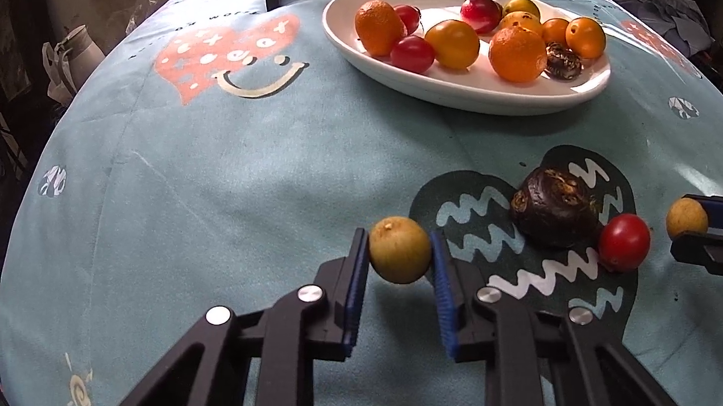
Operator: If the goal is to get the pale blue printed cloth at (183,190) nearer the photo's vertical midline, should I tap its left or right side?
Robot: left
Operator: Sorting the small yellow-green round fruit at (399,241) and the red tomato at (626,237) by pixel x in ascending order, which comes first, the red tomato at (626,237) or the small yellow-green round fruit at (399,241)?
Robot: the small yellow-green round fruit
